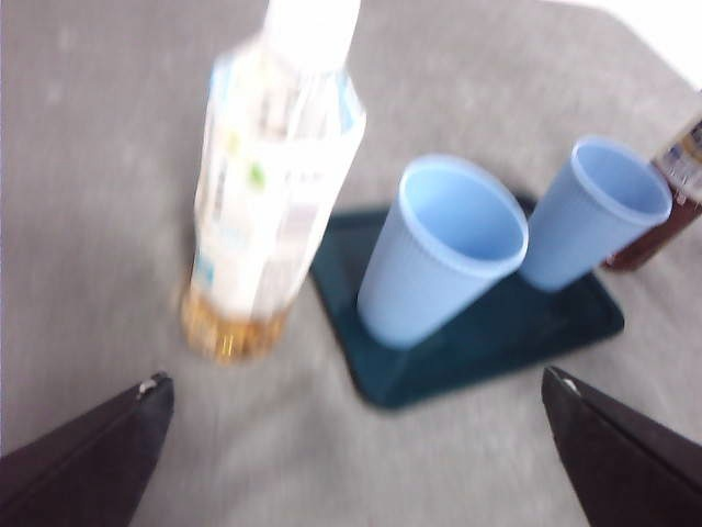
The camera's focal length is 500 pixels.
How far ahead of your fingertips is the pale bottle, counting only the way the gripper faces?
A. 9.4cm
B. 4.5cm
A
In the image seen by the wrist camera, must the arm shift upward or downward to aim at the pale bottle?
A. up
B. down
A
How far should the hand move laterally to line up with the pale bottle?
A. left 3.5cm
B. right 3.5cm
A
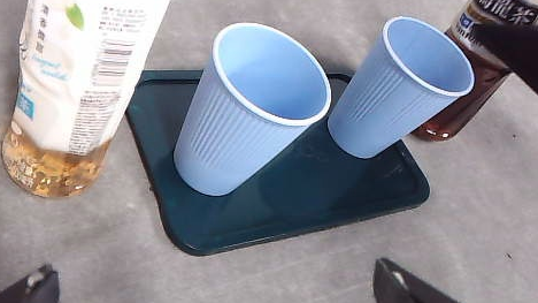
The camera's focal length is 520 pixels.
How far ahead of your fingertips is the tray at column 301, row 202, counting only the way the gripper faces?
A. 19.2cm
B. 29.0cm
B
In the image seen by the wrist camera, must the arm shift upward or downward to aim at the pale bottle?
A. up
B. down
A
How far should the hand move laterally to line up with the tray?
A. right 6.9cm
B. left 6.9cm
A
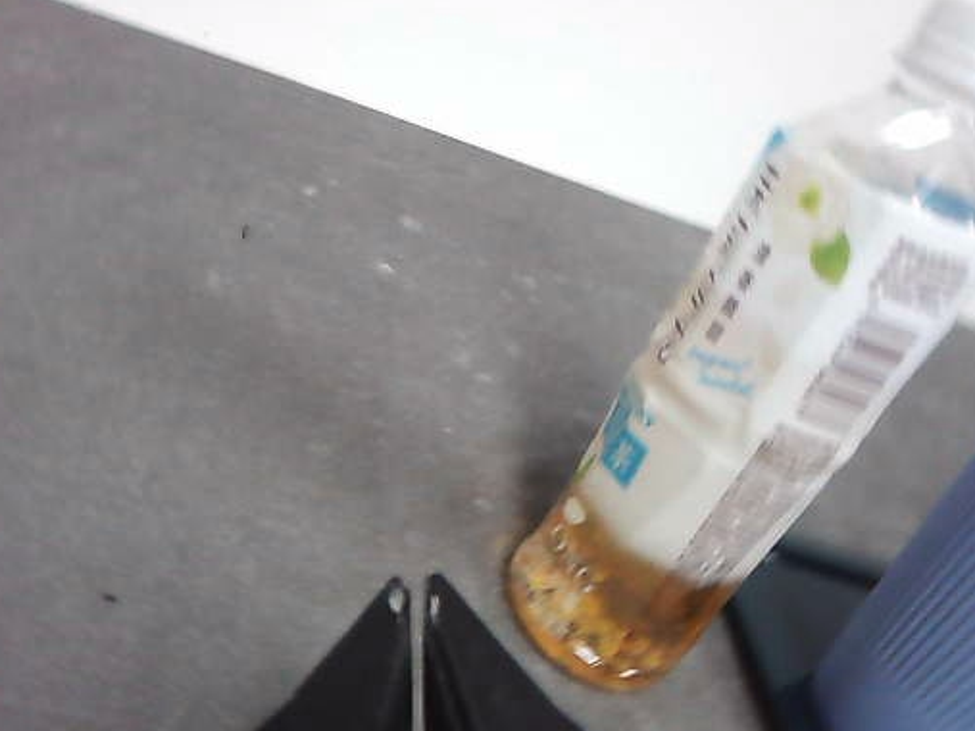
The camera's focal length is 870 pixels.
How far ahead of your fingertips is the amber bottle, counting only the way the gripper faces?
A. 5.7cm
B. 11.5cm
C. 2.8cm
B
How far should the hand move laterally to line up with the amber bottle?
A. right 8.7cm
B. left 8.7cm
A
